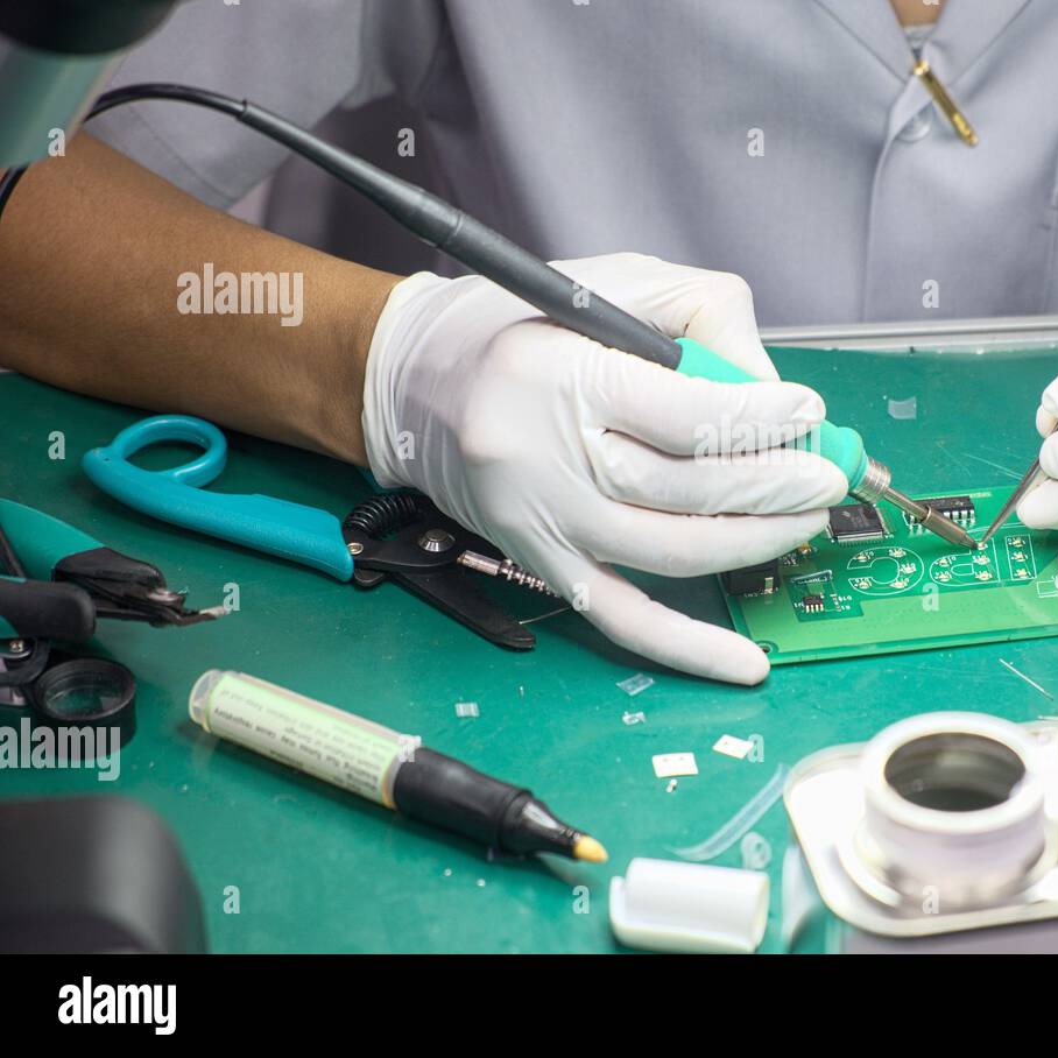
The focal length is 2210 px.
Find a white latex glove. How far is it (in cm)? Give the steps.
Pixel: (600, 444)
Endpoints: (378, 336), (801, 540)
Apparent size = √((801 - 378)² + (540 - 336)²) = 470 px
Physical size ≈ 14.4 cm
Depth = focal length · physical size / apparent size = 2210 · 14.4 / 470 = 67.7 cm
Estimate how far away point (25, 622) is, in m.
0.620
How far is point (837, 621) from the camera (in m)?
0.676
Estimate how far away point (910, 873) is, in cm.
55.7
